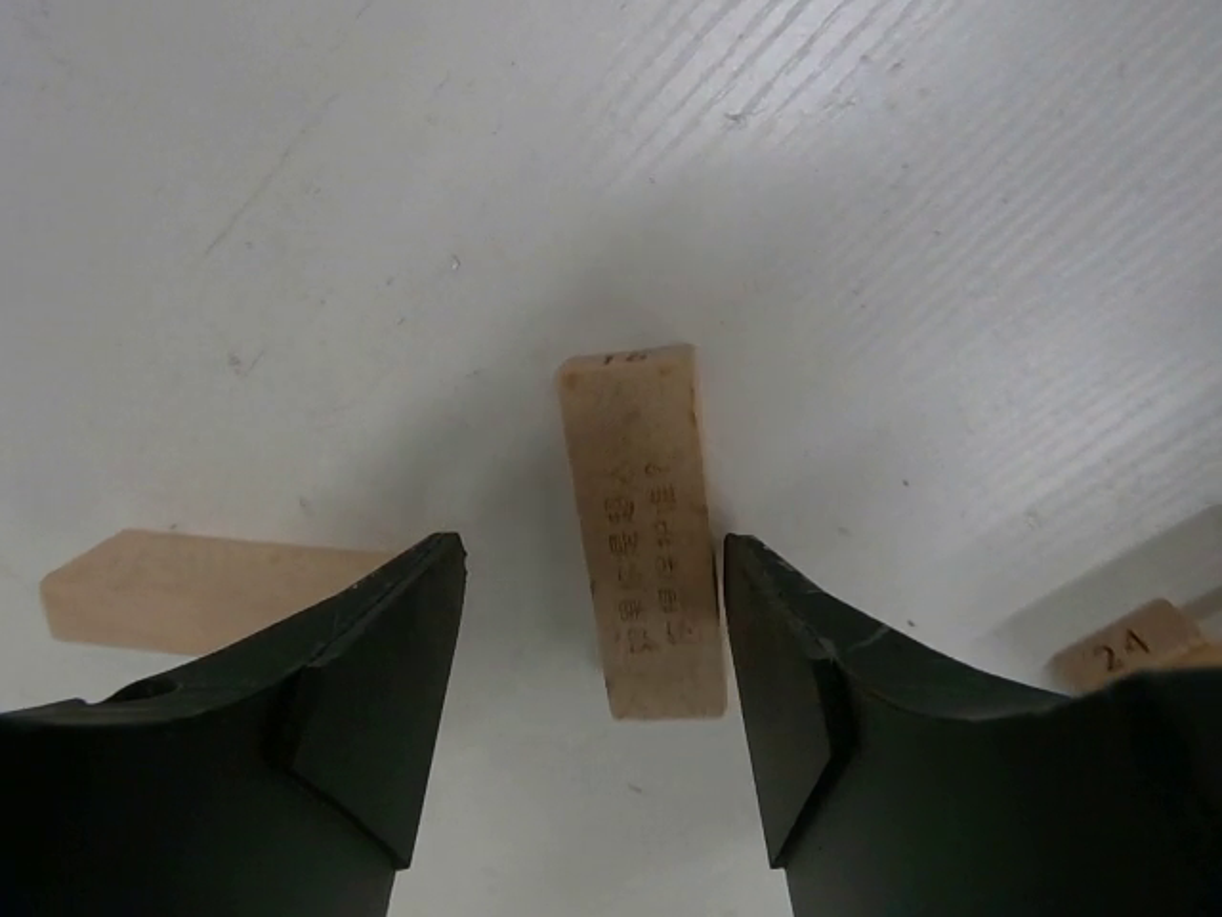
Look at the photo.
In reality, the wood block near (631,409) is 24 millimeters wide.
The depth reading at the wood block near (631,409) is 132 millimeters.
